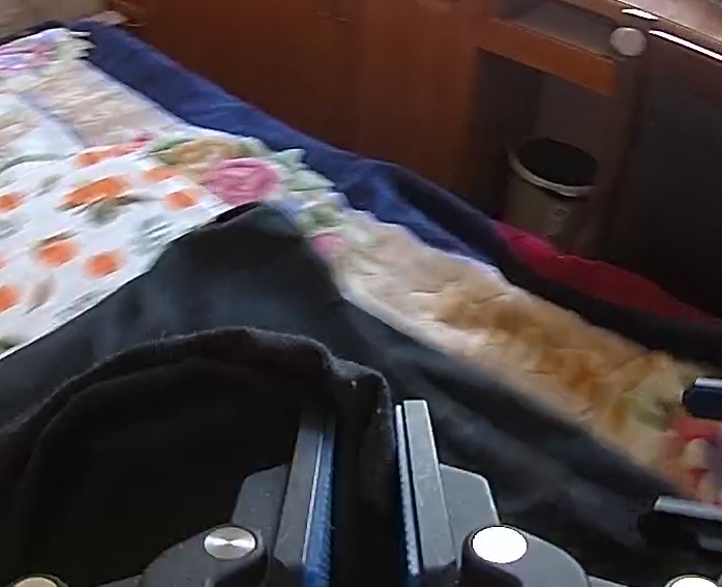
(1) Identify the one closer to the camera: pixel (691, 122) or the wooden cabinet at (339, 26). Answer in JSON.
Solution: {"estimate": "pixel (691, 122)"}
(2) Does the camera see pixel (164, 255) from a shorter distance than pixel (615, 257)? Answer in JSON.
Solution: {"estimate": true}
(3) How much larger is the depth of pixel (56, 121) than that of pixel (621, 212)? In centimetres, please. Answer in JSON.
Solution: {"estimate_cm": 23.9}
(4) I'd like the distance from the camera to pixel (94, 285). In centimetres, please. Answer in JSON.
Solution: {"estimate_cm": 34.0}
